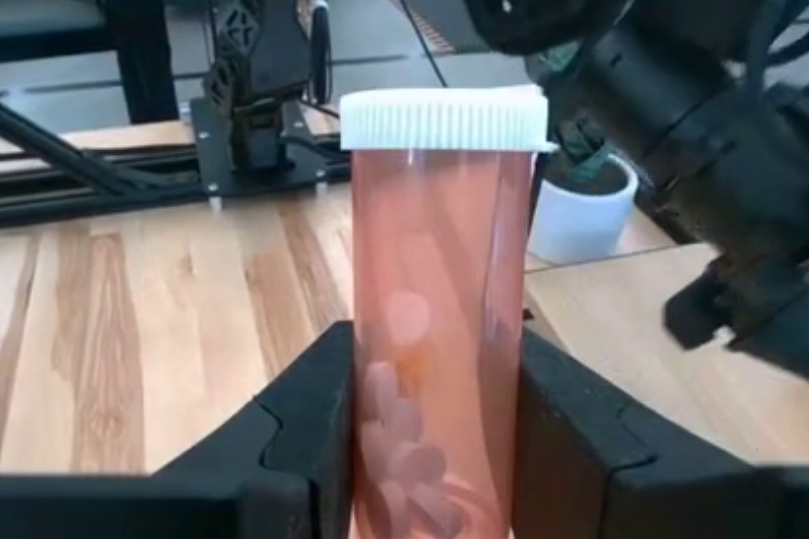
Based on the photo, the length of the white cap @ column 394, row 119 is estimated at 2.6 cm.
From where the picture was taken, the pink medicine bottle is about 7.8 cm away.
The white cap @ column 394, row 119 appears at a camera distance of 7.8 cm.
